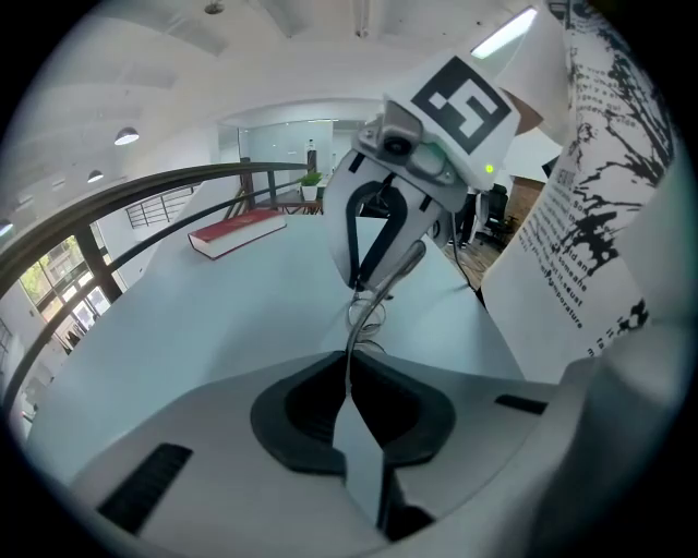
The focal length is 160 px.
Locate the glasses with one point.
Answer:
(364,313)

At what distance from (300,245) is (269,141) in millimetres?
5431

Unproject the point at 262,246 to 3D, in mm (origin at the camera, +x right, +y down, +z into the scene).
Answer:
(-240, -75, 424)

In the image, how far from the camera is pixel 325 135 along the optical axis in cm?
382.5

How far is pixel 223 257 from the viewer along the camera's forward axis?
1.206 feet

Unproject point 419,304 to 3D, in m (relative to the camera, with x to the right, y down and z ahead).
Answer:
(0.120, 0.053, 0.264)

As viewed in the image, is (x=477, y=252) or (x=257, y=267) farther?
(x=477, y=252)

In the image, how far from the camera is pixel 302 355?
0.18 m

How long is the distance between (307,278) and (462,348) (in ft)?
0.94

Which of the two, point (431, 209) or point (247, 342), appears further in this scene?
point (247, 342)

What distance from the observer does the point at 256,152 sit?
150.70 inches

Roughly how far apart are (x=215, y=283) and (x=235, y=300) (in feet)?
0.28

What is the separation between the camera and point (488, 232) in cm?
311.6

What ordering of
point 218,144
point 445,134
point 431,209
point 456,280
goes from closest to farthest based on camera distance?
point 445,134 → point 431,209 → point 456,280 → point 218,144

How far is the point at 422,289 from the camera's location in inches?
11.73

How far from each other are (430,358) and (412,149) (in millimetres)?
219

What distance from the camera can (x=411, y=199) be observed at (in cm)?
12.6

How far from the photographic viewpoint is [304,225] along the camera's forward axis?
0.58m
